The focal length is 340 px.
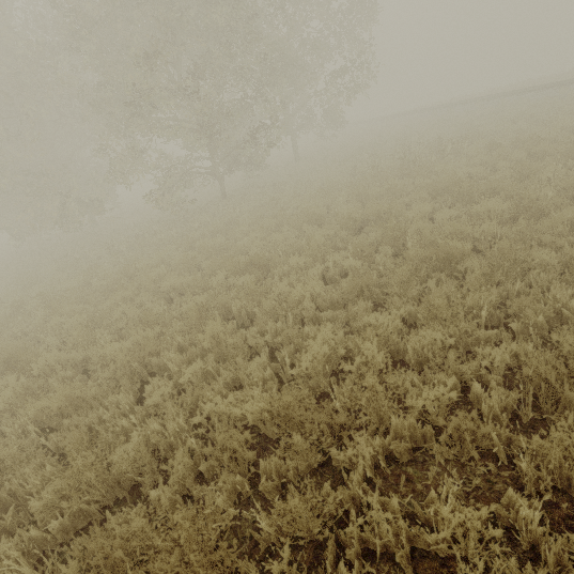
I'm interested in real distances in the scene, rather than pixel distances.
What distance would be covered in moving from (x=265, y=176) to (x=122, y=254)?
41.8 ft

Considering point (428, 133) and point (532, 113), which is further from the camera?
point (428, 133)

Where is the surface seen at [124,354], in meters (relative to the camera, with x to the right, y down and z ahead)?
(-2.81, 1.15, 5.96)

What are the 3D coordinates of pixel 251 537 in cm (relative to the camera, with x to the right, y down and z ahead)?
(-33, 230, 331)

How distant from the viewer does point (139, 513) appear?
3585 millimetres

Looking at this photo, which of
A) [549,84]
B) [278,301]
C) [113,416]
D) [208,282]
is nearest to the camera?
[113,416]

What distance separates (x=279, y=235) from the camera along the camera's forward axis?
9588 millimetres

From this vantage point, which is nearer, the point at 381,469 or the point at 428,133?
the point at 381,469

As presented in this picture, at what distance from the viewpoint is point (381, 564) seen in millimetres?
2866

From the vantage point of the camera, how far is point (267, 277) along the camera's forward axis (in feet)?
27.0

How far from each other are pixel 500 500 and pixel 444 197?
8.19m

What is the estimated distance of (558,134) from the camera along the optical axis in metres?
11.5

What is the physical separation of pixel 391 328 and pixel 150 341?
14.1 ft

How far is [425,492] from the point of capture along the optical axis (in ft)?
10.6

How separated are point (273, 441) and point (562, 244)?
17.9 ft

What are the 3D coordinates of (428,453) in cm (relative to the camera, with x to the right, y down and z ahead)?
(141, 165, 354)

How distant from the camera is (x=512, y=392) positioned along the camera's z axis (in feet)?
12.0

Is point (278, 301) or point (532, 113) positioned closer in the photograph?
point (278, 301)

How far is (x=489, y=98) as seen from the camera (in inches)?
959

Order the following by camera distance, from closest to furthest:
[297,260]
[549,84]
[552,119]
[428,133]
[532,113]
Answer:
[297,260] → [552,119] → [532,113] → [428,133] → [549,84]

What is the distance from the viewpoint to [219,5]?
1174 centimetres

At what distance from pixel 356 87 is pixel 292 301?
1810 cm
